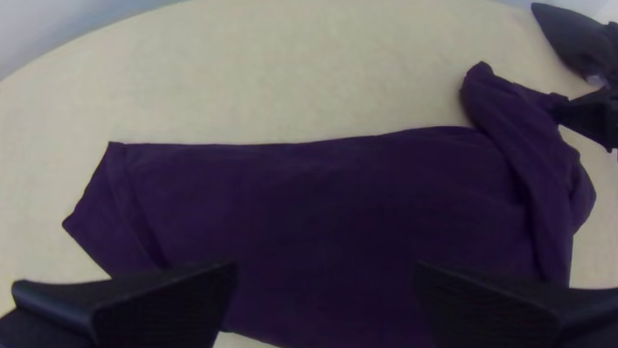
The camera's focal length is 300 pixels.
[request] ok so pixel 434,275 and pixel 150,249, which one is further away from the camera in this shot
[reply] pixel 150,249
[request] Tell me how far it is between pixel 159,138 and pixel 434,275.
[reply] 25.2 cm
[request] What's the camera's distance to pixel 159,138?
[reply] 25.3 cm
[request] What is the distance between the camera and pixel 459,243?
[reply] 21.7 cm
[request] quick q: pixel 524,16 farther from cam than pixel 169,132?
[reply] yep
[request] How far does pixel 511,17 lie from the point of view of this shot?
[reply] 40.0 cm
